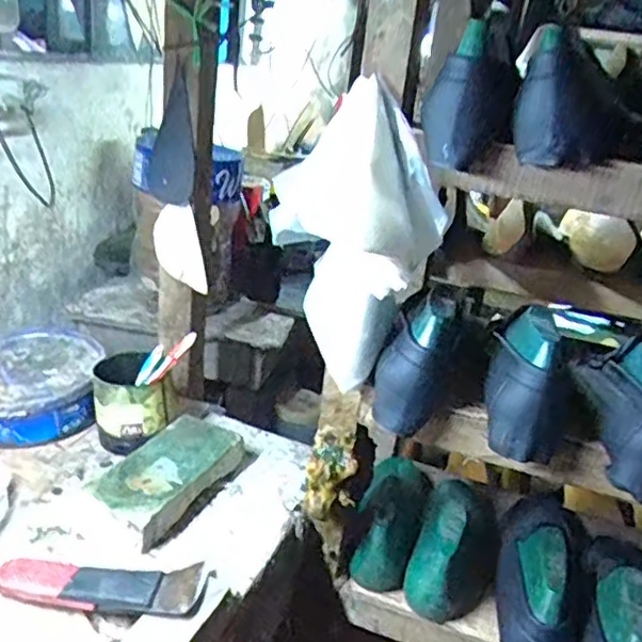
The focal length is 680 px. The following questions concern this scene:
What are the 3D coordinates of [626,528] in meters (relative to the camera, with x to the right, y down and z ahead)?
(0.419, 0.285, 0.932)

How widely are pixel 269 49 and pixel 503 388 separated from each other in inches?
50.69

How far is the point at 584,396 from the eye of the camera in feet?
2.13

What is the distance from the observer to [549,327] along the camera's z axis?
2.034 ft

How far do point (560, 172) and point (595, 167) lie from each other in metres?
0.03

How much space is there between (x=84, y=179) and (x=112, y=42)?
0.31 meters

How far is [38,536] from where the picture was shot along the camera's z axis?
0.67 metres

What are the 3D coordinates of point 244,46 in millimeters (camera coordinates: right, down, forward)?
(-186, -671, 1659)

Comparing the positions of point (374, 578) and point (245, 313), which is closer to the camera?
point (374, 578)

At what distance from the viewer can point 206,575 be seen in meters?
0.63

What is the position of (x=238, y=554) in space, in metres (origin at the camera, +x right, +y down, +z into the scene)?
(-0.081, 0.230, 0.669)

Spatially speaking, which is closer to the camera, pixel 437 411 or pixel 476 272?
pixel 437 411

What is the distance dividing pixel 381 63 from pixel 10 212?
29.08 inches

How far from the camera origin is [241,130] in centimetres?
168.8

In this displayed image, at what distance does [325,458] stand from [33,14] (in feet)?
3.22

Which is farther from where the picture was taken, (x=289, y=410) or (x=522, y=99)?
(x=289, y=410)

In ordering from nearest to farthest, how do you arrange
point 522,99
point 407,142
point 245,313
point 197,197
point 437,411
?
point 522,99, point 407,142, point 437,411, point 197,197, point 245,313

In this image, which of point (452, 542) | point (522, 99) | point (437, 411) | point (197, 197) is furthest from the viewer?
point (197, 197)

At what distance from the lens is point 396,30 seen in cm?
57.1

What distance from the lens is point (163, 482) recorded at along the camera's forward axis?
0.71m

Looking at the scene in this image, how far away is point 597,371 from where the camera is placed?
0.67 metres

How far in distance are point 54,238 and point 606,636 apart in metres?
1.01

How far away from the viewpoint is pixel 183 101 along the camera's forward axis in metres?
0.79
